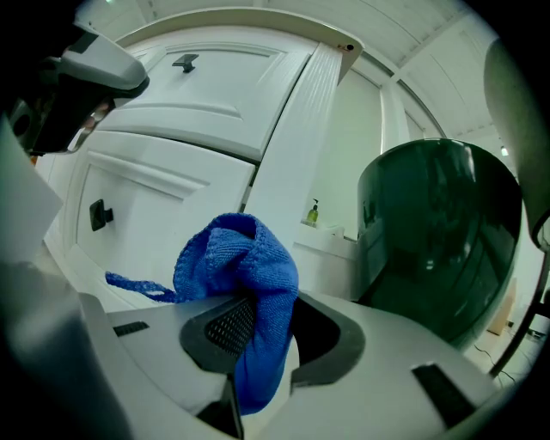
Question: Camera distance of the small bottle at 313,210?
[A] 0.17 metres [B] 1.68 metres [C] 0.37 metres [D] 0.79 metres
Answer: [D] 0.79 metres

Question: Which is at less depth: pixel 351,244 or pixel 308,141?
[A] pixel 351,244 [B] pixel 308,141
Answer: [B] pixel 308,141

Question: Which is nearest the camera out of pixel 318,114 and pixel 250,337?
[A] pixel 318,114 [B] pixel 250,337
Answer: [B] pixel 250,337

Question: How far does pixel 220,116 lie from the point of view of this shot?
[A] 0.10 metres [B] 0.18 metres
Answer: [A] 0.10 metres

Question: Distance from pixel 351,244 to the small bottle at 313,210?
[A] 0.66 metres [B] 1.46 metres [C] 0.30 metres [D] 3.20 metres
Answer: [C] 0.30 metres

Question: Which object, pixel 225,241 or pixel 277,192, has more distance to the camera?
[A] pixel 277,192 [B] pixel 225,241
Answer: [A] pixel 277,192

